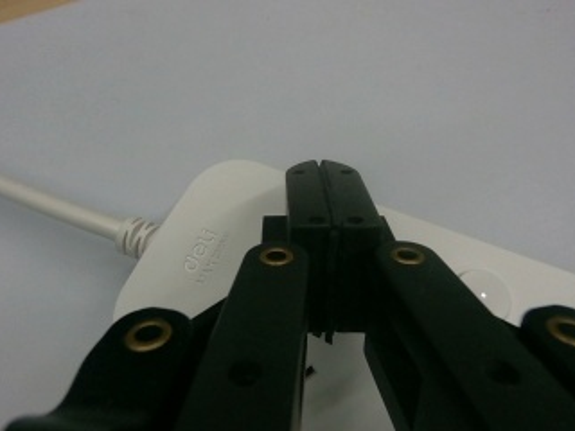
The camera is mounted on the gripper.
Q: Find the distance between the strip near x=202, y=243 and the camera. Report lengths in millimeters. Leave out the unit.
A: 109
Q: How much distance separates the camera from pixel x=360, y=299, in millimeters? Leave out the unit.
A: 84
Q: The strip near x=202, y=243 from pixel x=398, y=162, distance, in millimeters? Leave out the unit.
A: 92
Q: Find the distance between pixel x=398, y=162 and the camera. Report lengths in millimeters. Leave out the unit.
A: 161
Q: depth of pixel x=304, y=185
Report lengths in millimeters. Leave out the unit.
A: 98
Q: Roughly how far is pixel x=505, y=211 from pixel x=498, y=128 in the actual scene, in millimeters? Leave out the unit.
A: 42
